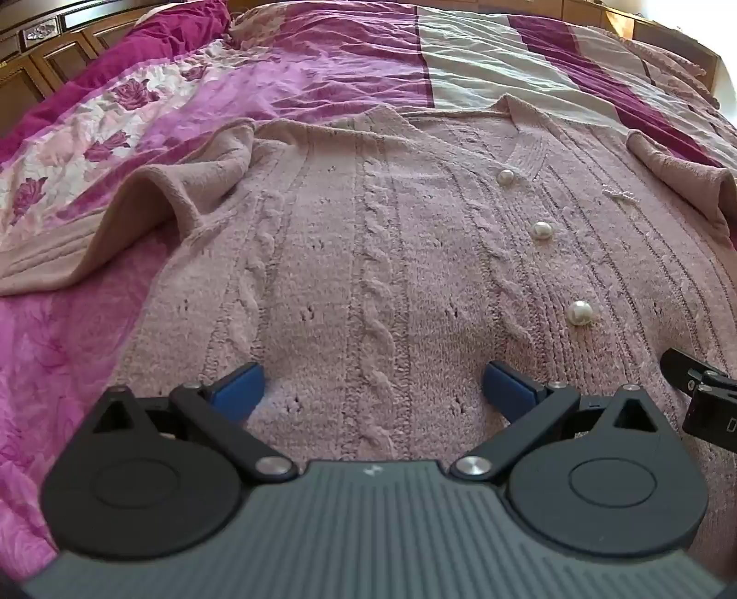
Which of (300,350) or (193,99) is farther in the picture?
(193,99)

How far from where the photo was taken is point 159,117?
1.403 ft

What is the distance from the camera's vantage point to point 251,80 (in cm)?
50.0

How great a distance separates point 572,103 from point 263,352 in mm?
512

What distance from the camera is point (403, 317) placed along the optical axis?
0.534 feet

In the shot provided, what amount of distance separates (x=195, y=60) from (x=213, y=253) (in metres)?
0.932

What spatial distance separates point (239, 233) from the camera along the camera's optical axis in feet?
0.700

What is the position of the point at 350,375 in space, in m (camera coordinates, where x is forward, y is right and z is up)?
(0.145, -0.009, -0.040)

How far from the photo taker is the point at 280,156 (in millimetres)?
287

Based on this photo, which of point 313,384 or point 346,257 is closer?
point 313,384

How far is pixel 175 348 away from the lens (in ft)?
0.484

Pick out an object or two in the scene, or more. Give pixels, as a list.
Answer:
- dusty-pink cable-knit cardigan (369, 240)

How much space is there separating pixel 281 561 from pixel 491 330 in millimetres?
138

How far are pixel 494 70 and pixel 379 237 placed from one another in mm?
454

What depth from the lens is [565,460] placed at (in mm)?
55

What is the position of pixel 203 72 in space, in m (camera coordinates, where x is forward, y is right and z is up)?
(0.677, -0.432, 0.541)

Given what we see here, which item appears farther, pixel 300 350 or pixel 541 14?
pixel 541 14

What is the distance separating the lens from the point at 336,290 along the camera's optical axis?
17.7 centimetres
